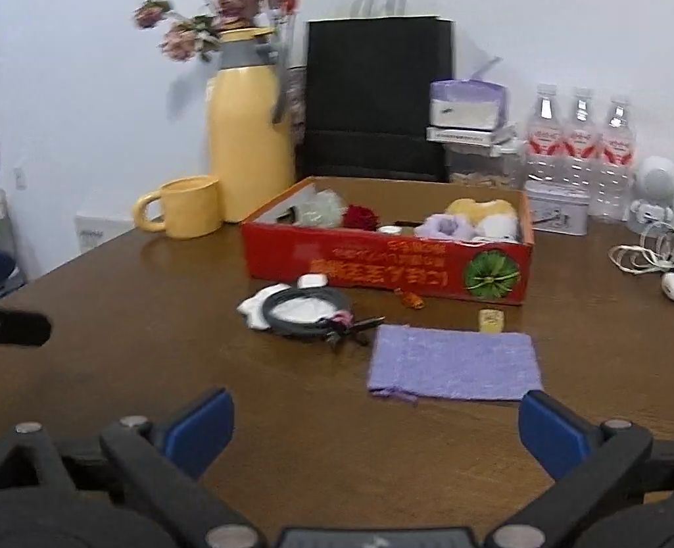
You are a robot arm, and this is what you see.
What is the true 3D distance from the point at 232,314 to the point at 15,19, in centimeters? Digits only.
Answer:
162
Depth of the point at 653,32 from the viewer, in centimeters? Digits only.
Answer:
60
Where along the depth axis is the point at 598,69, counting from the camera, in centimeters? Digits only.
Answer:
67
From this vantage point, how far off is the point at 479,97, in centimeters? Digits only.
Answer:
65
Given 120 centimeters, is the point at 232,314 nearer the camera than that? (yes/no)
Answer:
Yes.
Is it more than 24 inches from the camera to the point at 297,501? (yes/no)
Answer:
No.
